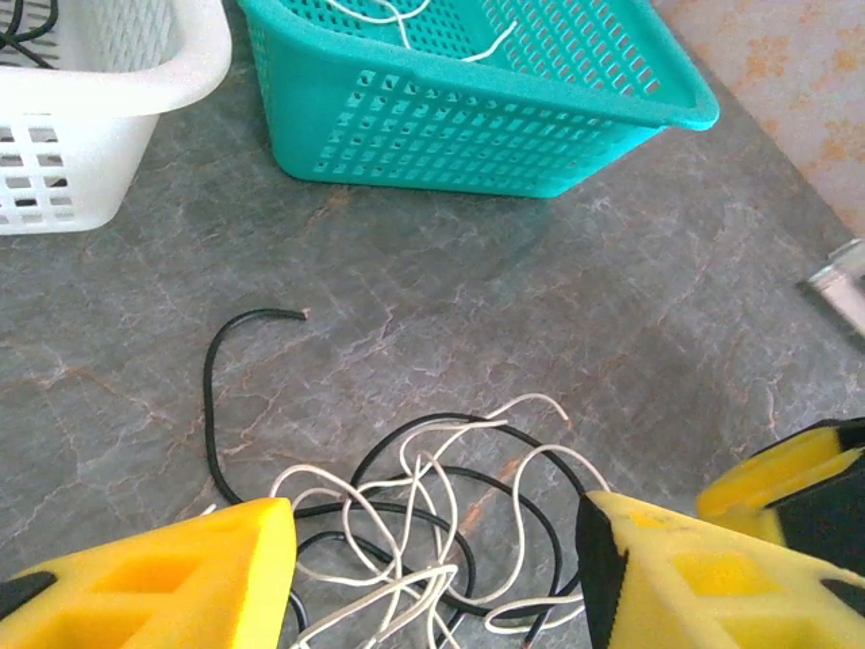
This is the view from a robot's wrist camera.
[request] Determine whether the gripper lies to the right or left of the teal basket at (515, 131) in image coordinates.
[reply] left
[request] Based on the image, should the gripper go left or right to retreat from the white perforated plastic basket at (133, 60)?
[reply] right
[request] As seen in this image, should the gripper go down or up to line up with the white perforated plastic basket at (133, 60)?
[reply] up
